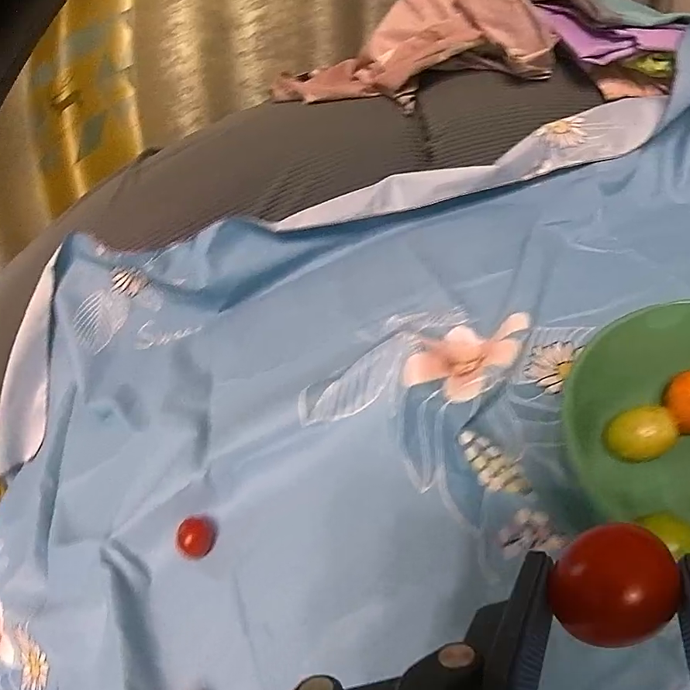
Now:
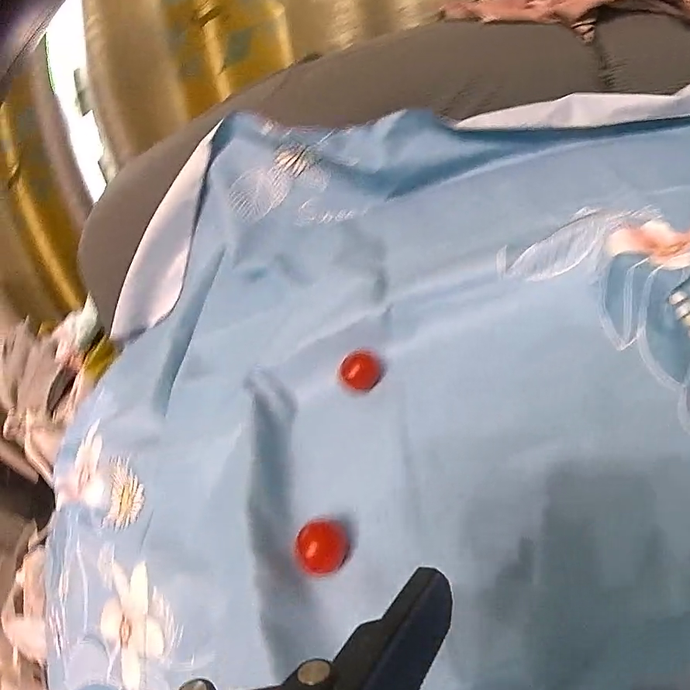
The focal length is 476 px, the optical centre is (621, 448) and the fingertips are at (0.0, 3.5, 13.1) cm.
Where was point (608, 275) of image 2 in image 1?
[404, 410]
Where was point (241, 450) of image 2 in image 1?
[111, 625]
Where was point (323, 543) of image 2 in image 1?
out of view
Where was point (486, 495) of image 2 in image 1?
[317, 662]
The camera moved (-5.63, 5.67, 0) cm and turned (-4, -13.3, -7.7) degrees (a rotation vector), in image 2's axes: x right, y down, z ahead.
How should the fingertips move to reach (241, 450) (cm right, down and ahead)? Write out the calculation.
In image 1: (111, 625)
Lens distortion: too large to triangulate
Depth ≈ 21.7 cm
Right of the camera ≈ -22.6 cm
Down from the camera ≈ 0.1 cm
Offset = (right, down, depth) - fingertips = (-22.6, 0.1, 21.7) - (0.0, 3.5, 13.1) = (-22.6, -3.4, 8.6) cm
Would closing now pinch that exact spot? no
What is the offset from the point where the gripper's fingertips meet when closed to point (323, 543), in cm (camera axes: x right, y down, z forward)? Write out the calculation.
In image 1: out of view, so can't triangulate
Depth ≈ 19.7 cm
Right of the camera ≈ -14.6 cm
Down from the camera ≈ 4.7 cm
Offset = (right, down, depth) - fingertips = (-14.6, 4.7, 19.7) - (0.0, 3.5, 13.1) = (-14.6, 1.2, 6.6) cm
Would closing now pinch that exact spot? no
